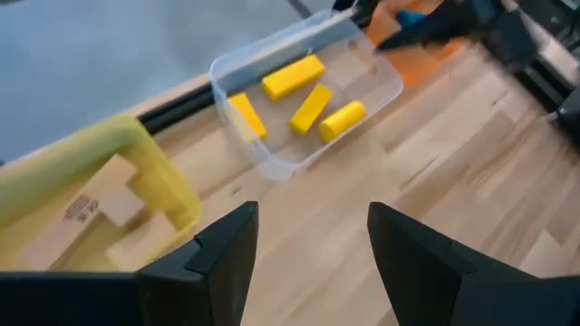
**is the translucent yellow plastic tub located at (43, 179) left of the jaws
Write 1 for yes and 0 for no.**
1

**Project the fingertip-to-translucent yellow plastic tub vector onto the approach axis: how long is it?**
15.0 centimeters

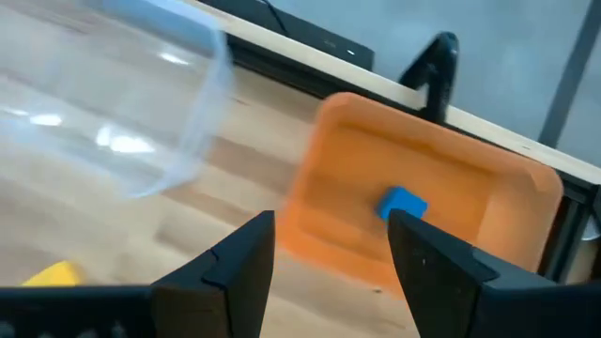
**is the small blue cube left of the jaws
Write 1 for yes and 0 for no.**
0

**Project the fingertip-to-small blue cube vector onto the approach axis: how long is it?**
13.9 centimeters

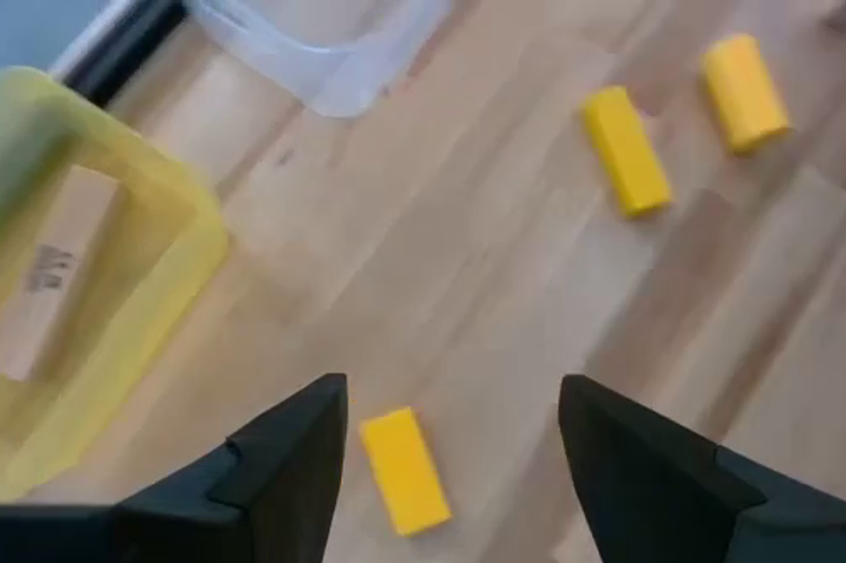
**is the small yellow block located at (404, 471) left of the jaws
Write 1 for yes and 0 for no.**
1

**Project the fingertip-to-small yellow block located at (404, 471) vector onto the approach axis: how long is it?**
14.2 centimeters

